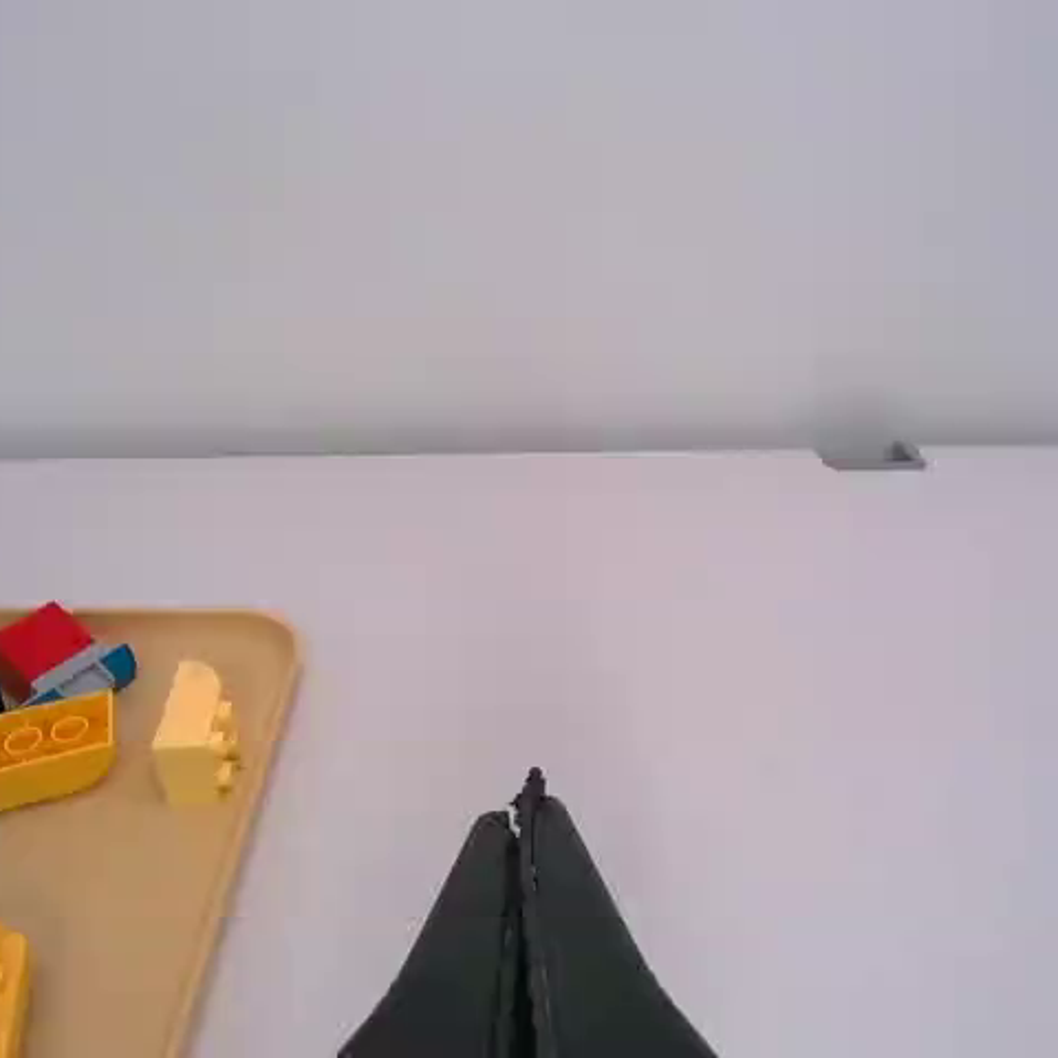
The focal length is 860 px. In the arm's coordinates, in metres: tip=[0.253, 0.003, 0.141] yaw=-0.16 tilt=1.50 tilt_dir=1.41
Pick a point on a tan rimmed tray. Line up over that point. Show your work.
Tan rimmed tray: at (122, 926)
Spot straight below the gripper: below the picture
Offset right in the picture ≈ -0.130 m
Offset up in the picture ≈ 0.115 m
Picture right, in the arm's axes = (cos(yaw), sin(yaw)) = (cos(-0.16), sin(-0.16)) = (0.987, -0.159)
Picture up, in the arm's axes = (-sin(yaw), cos(yaw)) = (0.159, 0.987)
Move = offset right · picture right + offset up · picture up = -0.130 · (0.987, -0.159) + 0.115 · (0.159, 0.987) = (-0.110, 0.134) m
Goal = tip + move = (0.253, 0.003) + (-0.110, 0.134) = (0.143, 0.137) m
Distance to move = √((-0.110)² + 0.134²) = 0.173 m
Lined up before moving (within 0.02 m)? 0.173 ≥ 0.02, so no
